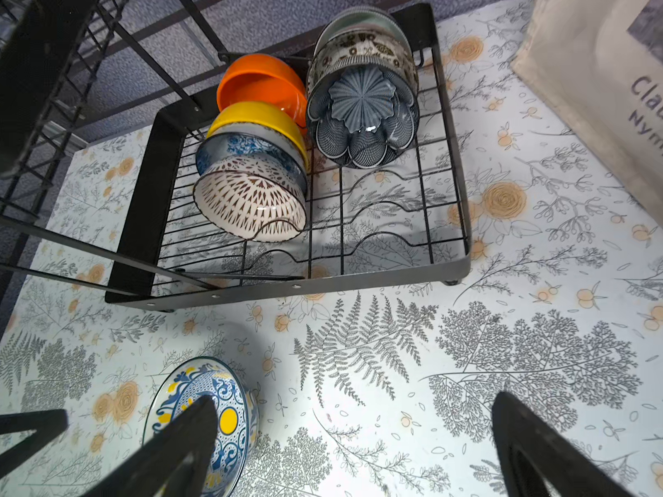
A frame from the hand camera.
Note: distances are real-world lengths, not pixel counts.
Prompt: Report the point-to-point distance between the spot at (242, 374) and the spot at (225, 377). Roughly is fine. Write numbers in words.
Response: twenty-seven millimetres

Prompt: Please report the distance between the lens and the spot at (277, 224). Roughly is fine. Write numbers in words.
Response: three hundred fifty-one millimetres

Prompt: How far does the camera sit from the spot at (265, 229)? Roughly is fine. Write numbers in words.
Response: three hundred fifty-three millimetres

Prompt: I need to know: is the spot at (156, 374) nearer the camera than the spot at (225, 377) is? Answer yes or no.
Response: no

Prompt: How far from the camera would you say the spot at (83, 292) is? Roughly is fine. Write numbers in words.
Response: four hundred eighty-seven millimetres

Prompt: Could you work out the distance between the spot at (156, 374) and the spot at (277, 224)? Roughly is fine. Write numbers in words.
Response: two hundred thirty-eight millimetres

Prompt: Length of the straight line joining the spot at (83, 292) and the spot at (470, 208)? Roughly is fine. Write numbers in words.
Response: five hundred ninety-seven millimetres

